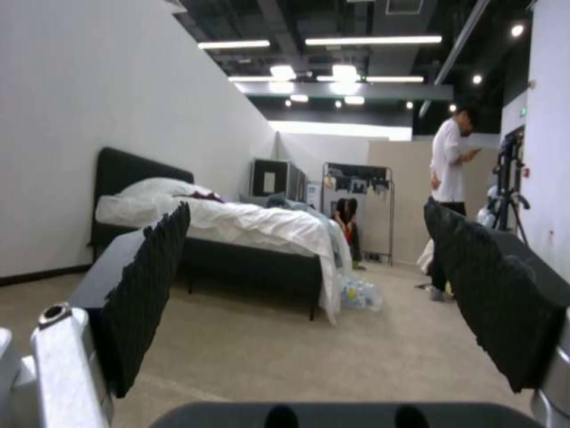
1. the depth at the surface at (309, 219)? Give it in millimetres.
Depth: 2052mm.
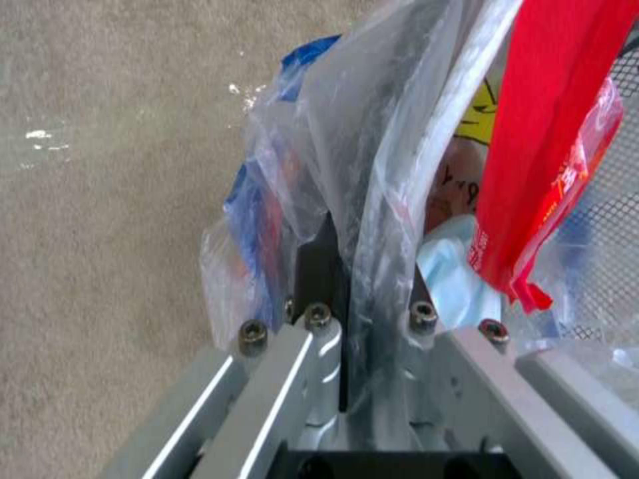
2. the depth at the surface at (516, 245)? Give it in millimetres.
Depth: 139mm.
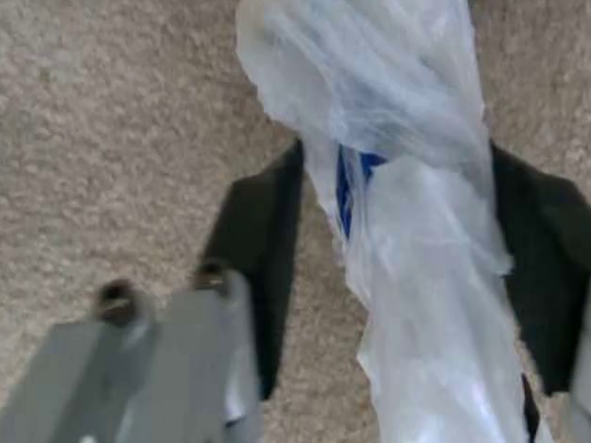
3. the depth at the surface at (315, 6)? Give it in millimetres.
Depth: 110mm.
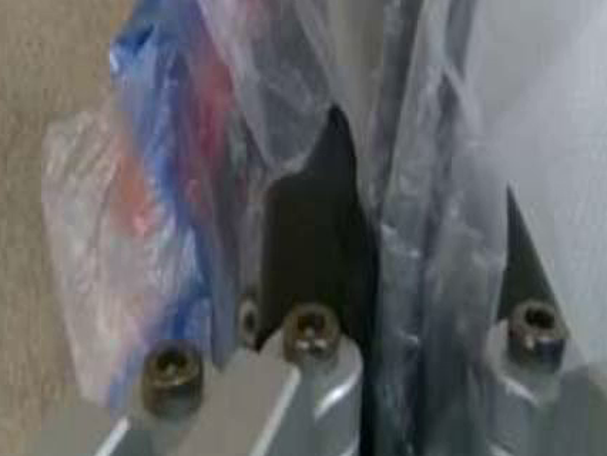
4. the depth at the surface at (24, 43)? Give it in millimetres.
Depth: 410mm.
